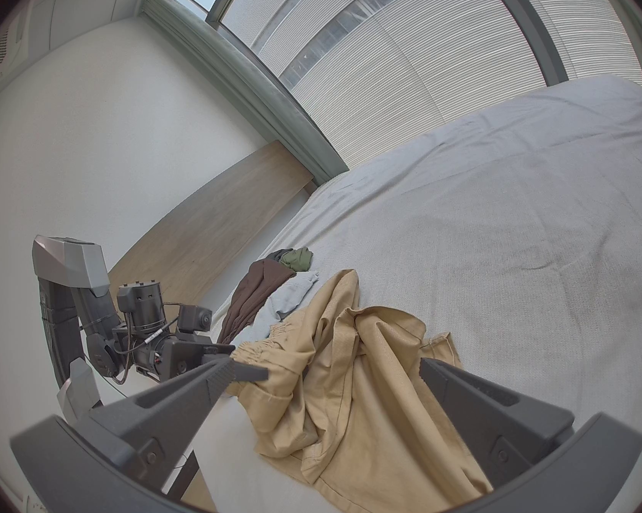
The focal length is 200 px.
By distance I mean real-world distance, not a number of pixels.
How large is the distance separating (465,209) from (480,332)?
0.228m

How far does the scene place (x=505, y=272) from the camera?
0.580ft

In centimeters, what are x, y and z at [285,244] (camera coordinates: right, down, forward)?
(-15.1, -5.2, 84.1)

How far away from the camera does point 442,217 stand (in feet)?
1.053

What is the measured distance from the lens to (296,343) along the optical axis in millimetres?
209

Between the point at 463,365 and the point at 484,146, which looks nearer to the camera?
the point at 463,365

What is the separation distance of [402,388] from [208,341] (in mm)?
211

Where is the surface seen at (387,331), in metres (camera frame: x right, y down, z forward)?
(0.066, 0.074, 0.183)

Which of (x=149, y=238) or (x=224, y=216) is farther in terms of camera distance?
(x=224, y=216)

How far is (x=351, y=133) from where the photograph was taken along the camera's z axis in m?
1.140

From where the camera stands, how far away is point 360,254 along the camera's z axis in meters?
0.422

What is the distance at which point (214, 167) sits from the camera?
1040 mm

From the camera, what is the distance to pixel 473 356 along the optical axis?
14.8 cm

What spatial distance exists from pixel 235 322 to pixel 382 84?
1.309 m

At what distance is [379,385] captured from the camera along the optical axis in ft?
0.560

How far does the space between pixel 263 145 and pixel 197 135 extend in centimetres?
46.9

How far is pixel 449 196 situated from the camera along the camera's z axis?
349mm

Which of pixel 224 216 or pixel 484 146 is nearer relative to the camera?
pixel 484 146

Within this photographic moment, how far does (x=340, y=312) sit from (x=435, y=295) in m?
0.125

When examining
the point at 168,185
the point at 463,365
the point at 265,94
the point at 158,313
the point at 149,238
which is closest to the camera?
the point at 463,365

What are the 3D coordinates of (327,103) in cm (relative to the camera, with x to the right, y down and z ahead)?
(3.7, -96.7, 107.0)

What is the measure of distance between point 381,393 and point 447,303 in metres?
0.130

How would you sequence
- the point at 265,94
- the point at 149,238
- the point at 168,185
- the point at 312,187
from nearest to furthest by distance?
the point at 149,238 < the point at 168,185 < the point at 265,94 < the point at 312,187
